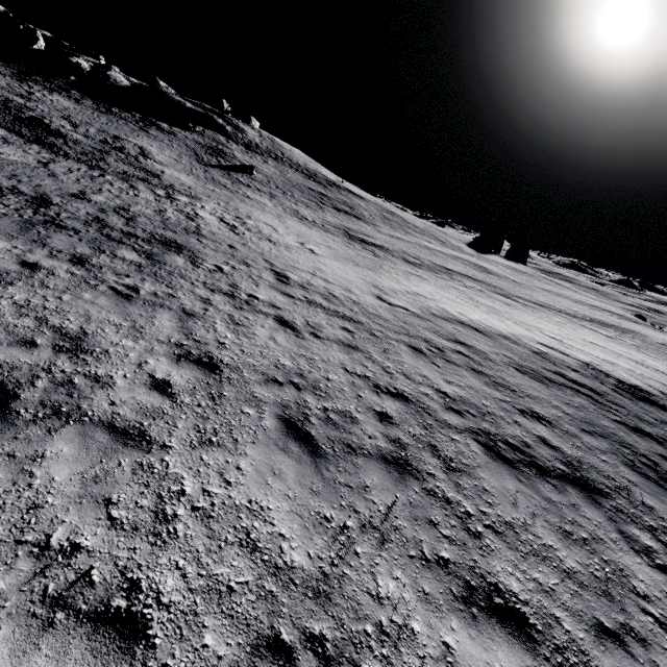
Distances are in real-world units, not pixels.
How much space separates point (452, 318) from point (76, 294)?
13754 millimetres

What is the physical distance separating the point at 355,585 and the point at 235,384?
12.2 feet

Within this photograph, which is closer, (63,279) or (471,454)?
(471,454)

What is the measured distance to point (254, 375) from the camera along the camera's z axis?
658 centimetres

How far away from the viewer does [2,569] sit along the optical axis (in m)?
2.88

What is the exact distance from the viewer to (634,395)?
1267 cm

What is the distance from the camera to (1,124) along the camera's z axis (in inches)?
916

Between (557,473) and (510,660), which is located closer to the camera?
(510,660)

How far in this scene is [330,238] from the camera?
27062 mm

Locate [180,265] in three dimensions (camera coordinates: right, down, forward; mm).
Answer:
(-5125, -2292, 11195)

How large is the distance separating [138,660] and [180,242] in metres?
13.6

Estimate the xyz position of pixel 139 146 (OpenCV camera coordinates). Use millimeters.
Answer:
(-18759, -18055, 32188)

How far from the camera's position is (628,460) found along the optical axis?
26.8 ft

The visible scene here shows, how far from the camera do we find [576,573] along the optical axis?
4727 mm

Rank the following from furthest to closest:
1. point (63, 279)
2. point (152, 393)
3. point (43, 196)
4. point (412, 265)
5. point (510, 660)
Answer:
point (412, 265) > point (43, 196) > point (63, 279) > point (152, 393) > point (510, 660)

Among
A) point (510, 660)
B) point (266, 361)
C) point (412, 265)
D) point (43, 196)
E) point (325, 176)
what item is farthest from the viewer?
point (325, 176)

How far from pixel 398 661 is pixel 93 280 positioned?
947 cm

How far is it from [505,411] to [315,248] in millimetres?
15908

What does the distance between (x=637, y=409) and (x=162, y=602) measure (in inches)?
578

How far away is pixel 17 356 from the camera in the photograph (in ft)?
17.0

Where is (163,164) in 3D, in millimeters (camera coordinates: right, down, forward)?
(-15560, -15464, 30453)

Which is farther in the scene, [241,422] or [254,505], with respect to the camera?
[241,422]

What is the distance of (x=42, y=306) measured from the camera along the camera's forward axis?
260 inches
